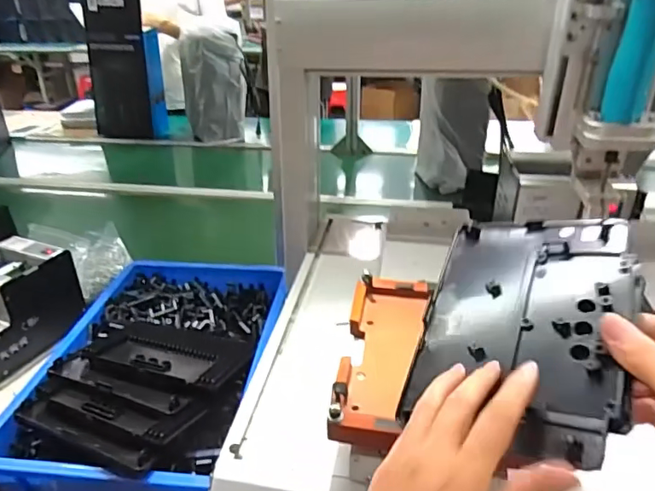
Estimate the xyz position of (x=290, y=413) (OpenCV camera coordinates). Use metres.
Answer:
(-0.036, 0.162, 0.495)

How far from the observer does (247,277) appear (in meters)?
0.898

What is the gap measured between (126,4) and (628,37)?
1612 mm

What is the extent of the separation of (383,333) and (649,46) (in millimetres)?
335

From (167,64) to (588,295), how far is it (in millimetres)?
1927

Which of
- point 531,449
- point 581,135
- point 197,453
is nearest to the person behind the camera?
point 531,449

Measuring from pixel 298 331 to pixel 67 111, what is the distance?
5.995 feet

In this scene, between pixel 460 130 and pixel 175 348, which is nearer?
pixel 175 348

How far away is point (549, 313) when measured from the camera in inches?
14.75

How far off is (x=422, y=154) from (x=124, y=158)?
3.665ft

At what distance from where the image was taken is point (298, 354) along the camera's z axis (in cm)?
56.5

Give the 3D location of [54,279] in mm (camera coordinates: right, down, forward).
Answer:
(-428, 53, 788)

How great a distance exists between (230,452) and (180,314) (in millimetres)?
357

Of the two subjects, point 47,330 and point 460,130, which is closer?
point 47,330

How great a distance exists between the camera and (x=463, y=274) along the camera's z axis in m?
0.428

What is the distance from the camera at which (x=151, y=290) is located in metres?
0.821

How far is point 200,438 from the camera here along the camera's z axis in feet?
1.907

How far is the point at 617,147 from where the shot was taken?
0.484 metres

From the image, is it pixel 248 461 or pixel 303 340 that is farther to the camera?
pixel 303 340

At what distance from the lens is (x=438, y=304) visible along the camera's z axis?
419 millimetres

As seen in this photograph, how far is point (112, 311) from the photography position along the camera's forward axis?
762 mm

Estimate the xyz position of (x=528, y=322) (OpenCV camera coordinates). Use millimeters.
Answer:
(142, 55, 376)

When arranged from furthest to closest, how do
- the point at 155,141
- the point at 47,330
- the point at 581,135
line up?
the point at 155,141 → the point at 47,330 → the point at 581,135
